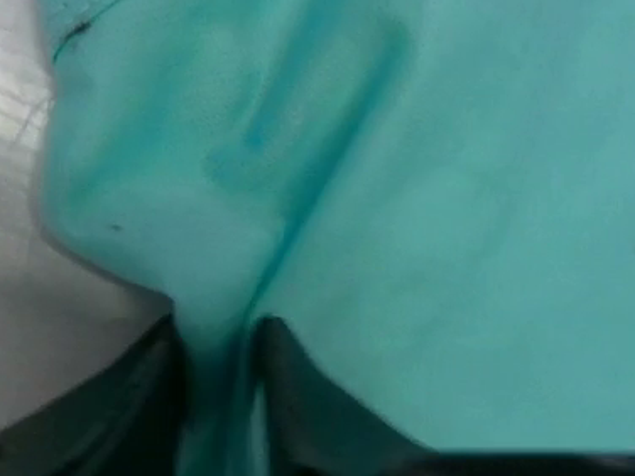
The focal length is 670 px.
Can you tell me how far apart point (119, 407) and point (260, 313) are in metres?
0.06

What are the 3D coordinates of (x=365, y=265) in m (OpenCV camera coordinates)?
(0.012, 0.007, 0.167)

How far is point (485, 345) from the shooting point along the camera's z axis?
0.19 meters

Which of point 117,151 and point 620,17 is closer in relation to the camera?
point 117,151

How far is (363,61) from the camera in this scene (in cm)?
16.2

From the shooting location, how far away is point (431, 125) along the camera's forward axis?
0.571 feet

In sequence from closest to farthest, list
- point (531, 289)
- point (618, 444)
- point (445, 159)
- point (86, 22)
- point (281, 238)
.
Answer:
point (86, 22) → point (281, 238) → point (445, 159) → point (531, 289) → point (618, 444)

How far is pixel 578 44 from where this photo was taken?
7.92 inches

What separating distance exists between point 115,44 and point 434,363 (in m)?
0.12

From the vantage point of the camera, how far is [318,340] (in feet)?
0.53

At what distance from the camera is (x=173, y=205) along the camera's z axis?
0.454 ft

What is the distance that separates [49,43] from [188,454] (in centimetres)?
9.1

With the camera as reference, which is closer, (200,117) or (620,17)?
(200,117)

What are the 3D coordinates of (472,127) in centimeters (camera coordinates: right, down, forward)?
(4.1, -2.9, 18.2)

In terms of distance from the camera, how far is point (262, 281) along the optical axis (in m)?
0.15

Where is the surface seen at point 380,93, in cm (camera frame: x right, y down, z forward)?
(1.5, -3.5, 16.4)

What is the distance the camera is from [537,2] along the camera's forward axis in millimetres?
191

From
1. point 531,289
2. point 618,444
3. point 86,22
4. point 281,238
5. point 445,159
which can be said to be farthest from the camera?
point 618,444

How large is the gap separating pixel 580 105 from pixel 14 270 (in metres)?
0.16

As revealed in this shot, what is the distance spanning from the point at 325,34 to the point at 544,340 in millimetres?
112

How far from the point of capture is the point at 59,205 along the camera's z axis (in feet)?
0.42

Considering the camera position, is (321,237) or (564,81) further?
(564,81)

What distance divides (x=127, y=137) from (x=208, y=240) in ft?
0.09
